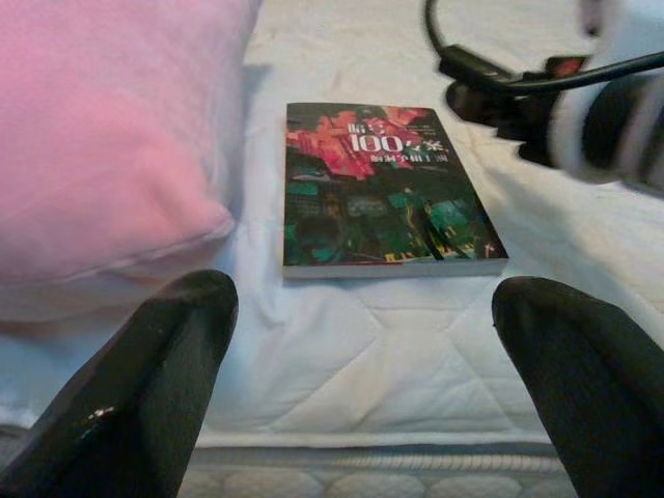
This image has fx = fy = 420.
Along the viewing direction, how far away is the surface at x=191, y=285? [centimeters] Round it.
around 9 centimeters

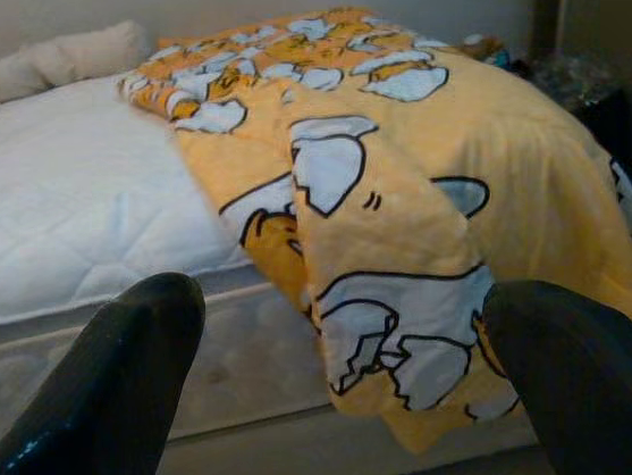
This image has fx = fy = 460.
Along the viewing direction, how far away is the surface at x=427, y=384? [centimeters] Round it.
around 52 centimeters

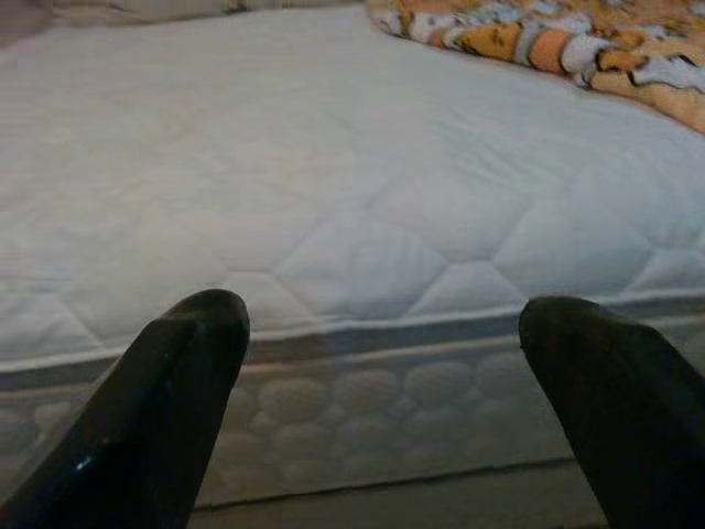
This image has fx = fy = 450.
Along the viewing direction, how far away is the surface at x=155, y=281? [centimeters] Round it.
around 36 centimeters

